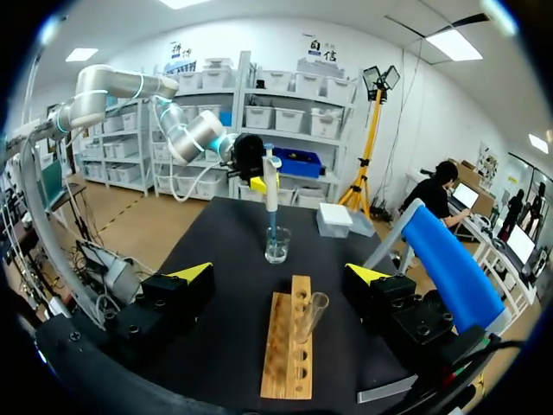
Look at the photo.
Q1. Please report the distance between the lens and the spot at pixel (365, 100).
(a) 1.90 meters
(b) 2.94 meters
A1. (a) 1.90 meters

Q2. Depth comparison between the spot at pixel (309, 354) and the spot at pixel (319, 146): which is farther?
(a) the spot at pixel (319, 146)
(b) the spot at pixel (309, 354)
A2. (a) the spot at pixel (319, 146)

Q3. From where this photo was taken, how far away is the spot at pixel (390, 153)?
(a) 4.23 meters
(b) 2.18 meters
A3. (b) 2.18 meters

Q4. Give me the range from the camera to the spot at pixel (378, 172).
(a) 2.32 meters
(b) 1.63 meters
A4. (a) 2.32 meters

Q5. depth of the spot at pixel (137, 118)
(a) 0.95 meters
(b) 2.70 meters
(c) 0.56 meters
(d) 1.60 meters
A5. (d) 1.60 meters

Q6. Guess how far the spot at pixel (206, 179) is from the lens.
(a) 2.02 meters
(b) 1.09 meters
(c) 0.58 meters
A6. (a) 2.02 meters

